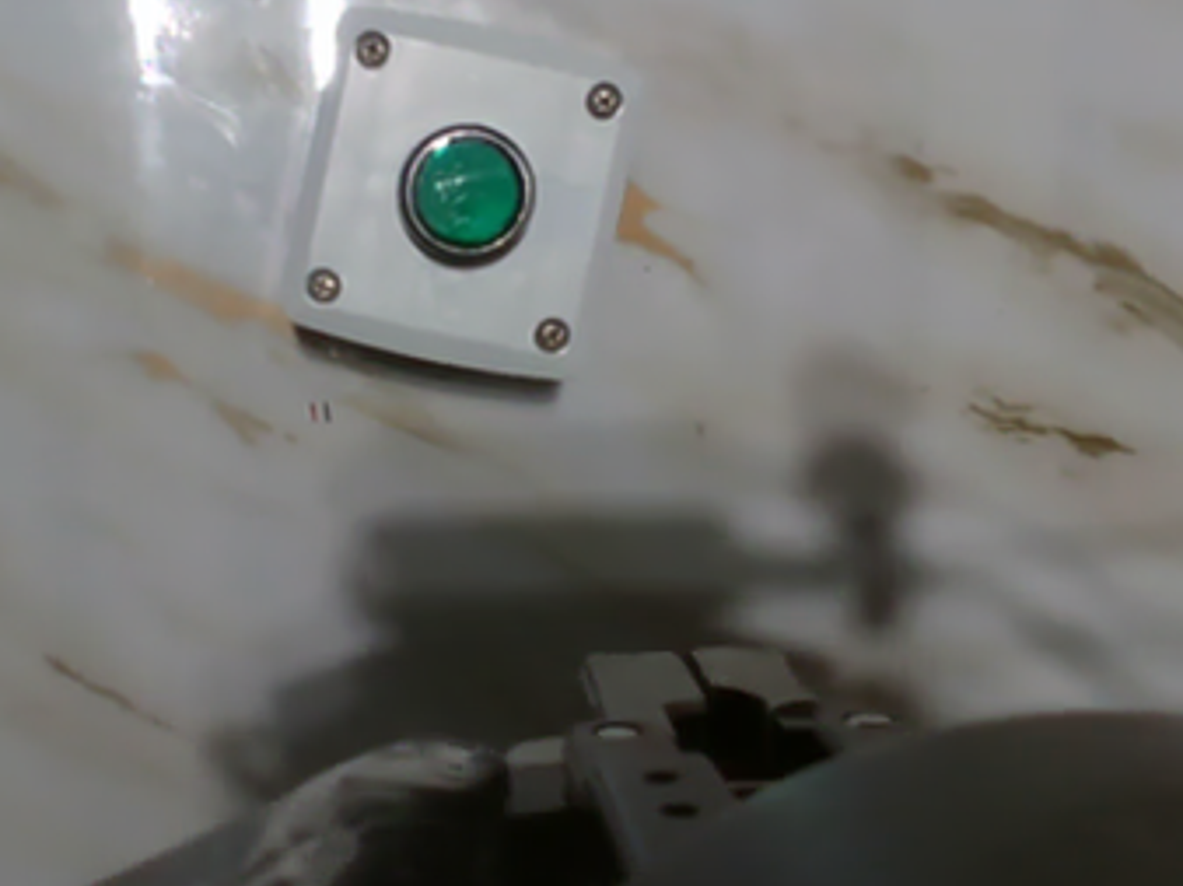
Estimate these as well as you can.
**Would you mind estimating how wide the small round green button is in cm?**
2.9 cm

